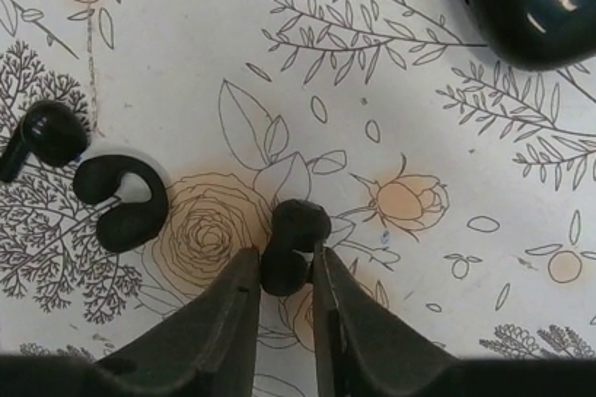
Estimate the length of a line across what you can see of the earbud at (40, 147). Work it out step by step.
True size ≈ 1.5 cm
Edge pixels: (15, 133), (67, 162)
Size in the image = sqrt((67 - 15)^2 + (162 - 133)^2) = 60 px
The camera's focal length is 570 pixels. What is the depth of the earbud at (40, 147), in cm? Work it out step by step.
Distance = focal length * true size / size in the image = 570 * 1.5 / 60 = 14.2 cm
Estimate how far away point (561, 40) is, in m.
0.126
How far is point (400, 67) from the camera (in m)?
0.149
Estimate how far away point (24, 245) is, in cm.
16.9
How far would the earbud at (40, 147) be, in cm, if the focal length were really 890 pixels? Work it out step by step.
Distance = focal length * true size / size in the image = 890 * 1.5 / 60 = 22.2 cm
